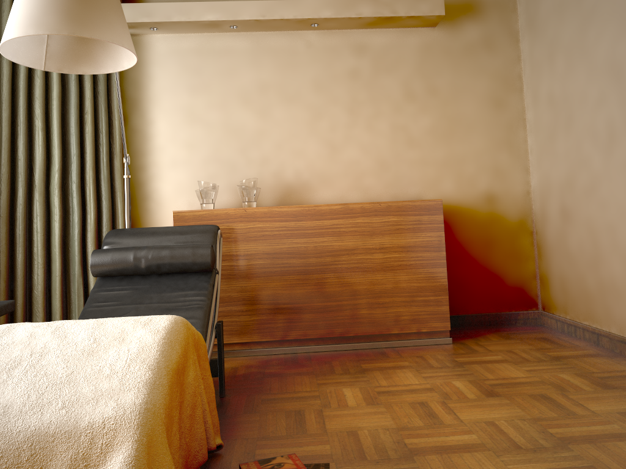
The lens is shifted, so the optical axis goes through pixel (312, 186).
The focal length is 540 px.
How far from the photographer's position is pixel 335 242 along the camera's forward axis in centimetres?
333

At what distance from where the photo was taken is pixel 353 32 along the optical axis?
12.8 feet

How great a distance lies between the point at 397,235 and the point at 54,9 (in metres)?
2.29

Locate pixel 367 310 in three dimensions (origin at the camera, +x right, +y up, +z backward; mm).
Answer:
(332, -765, -3313)

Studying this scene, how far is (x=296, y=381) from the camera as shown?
2.67 metres

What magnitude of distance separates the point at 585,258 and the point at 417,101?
1.51 m

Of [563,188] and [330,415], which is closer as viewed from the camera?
[330,415]

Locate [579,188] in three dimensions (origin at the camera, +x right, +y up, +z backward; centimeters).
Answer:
(161, -1, -327)

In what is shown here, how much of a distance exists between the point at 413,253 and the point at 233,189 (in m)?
1.31

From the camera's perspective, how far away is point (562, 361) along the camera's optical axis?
283cm

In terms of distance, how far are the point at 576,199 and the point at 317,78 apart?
6.17 ft

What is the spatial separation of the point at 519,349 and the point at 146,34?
3.18 m

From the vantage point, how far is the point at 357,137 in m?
3.84

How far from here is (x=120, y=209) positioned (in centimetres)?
347

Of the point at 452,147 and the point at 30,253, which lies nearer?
the point at 30,253

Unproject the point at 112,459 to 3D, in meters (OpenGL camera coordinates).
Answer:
(-0.43, -0.59, -1.16)

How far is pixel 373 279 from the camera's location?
131 inches

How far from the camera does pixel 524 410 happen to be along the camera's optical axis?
2.13 meters

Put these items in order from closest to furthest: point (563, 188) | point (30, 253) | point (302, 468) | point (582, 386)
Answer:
point (302, 468) → point (582, 386) → point (30, 253) → point (563, 188)

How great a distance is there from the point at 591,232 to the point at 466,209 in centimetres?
88

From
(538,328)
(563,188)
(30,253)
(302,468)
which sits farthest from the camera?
(538,328)

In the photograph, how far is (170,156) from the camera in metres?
3.75

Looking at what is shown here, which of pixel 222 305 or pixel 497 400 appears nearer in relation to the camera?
pixel 497 400
